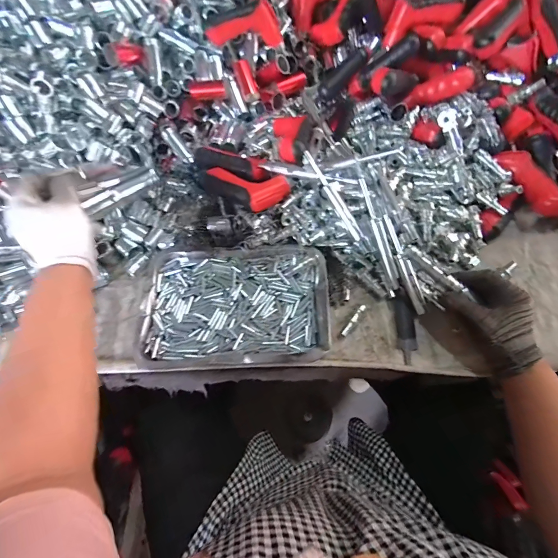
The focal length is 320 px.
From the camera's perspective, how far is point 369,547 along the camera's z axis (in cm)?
22.3

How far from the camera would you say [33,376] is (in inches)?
11.25

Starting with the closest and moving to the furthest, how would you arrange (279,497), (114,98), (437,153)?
(279,497)
(437,153)
(114,98)

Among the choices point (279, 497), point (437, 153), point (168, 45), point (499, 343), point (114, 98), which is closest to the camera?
point (499, 343)

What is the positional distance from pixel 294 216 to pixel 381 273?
0.152 meters

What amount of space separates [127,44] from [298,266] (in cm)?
50.2

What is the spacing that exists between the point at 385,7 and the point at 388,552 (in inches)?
31.57

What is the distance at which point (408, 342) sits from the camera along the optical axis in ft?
1.394

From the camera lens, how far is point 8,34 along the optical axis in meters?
0.514

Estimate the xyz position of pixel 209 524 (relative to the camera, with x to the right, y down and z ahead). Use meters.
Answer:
(-0.097, 0.342, 0.448)

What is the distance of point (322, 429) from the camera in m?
0.922

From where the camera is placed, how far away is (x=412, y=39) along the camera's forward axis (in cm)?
53.6

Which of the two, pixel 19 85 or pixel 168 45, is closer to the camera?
pixel 19 85

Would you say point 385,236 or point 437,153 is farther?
point 437,153

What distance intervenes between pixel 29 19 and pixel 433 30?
2.196 ft

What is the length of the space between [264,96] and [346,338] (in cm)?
45.8

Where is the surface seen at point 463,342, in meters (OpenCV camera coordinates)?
(0.242, 0.083, 0.422)

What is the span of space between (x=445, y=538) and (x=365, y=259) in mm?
327

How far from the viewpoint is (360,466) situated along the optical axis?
52.6 cm

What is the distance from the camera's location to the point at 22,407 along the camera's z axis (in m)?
0.274

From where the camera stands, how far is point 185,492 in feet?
1.751

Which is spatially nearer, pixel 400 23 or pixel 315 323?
pixel 315 323

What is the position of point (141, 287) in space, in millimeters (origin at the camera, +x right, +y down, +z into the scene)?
(-212, 13, 495)
